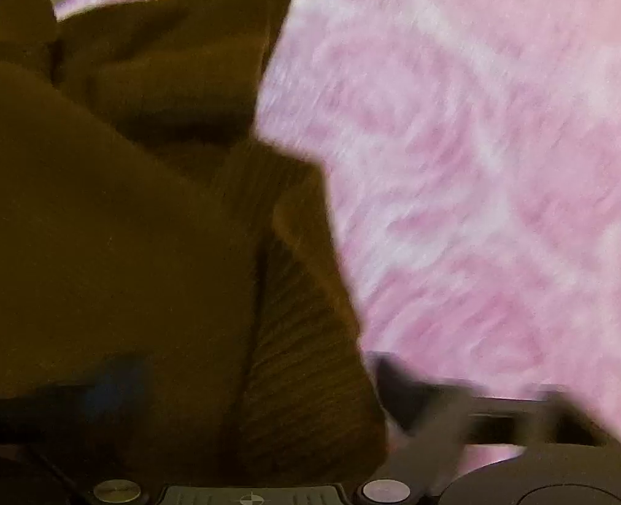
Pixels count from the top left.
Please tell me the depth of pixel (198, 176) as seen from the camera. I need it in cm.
17.4 centimeters
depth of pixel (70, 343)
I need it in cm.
14.7 centimeters
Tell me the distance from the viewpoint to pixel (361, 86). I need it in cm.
23.5 centimeters
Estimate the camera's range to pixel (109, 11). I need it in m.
0.227 meters
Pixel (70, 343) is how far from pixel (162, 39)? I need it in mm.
168 millimeters
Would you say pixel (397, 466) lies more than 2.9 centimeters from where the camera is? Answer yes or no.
Yes
